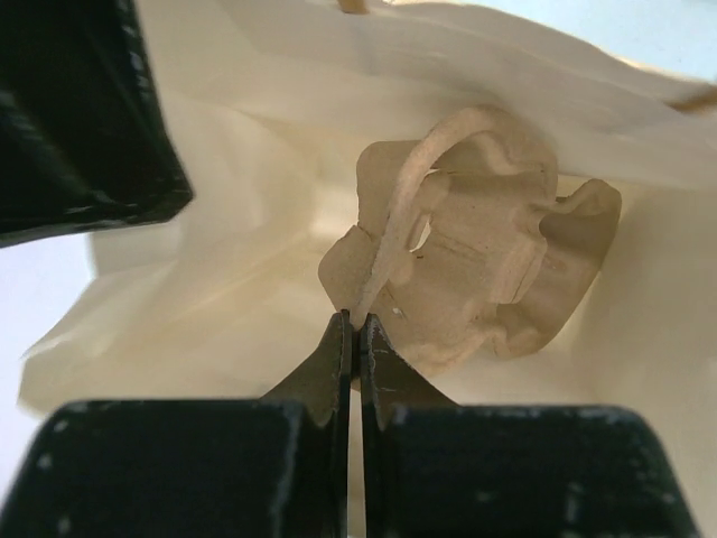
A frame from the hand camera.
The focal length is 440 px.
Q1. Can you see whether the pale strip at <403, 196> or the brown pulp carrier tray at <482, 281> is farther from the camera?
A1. the brown pulp carrier tray

